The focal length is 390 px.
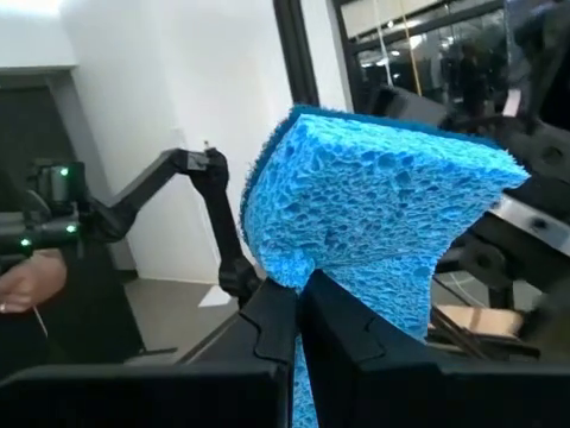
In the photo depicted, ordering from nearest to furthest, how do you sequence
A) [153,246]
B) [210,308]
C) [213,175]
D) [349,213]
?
[349,213]
[213,175]
[210,308]
[153,246]

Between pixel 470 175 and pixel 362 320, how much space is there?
0.162 feet

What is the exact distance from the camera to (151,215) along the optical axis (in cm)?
357.0

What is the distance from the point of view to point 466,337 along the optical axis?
25.08 inches

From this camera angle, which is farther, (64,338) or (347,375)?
(64,338)

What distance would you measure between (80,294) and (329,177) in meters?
2.510

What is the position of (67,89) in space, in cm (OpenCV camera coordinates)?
(-198.7, -113.0, 338.3)

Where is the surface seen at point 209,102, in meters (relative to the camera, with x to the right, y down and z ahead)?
(-0.626, -0.915, 3.150)

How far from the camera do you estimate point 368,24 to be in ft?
11.608

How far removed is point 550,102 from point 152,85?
3.309 meters

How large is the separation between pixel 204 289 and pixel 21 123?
82.00 inches

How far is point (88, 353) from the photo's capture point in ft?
7.407

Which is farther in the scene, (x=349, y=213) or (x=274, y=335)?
(x=349, y=213)

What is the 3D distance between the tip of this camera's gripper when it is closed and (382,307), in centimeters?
2.7

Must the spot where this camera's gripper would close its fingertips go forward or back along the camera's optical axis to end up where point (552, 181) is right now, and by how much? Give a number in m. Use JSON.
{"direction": "forward", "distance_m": 0.062}

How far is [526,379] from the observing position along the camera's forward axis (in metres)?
0.037

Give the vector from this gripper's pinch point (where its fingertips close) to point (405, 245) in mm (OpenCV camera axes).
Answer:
(29, -10, 0)

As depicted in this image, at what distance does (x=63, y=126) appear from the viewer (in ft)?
7.001

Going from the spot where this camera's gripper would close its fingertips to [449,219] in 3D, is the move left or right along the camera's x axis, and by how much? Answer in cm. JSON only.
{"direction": "right", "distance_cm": 4.0}

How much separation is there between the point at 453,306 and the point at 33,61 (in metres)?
3.508

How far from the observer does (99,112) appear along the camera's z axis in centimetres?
340.2

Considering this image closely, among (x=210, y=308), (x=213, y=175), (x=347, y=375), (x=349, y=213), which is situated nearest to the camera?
(x=347, y=375)

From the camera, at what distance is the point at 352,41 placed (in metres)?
3.630

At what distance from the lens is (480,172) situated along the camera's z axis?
0.098 meters

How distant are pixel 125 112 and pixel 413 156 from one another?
3.606 m

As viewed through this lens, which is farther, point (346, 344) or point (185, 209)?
point (185, 209)

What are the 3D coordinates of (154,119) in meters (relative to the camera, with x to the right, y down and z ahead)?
(-1.098, -0.794, 3.184)
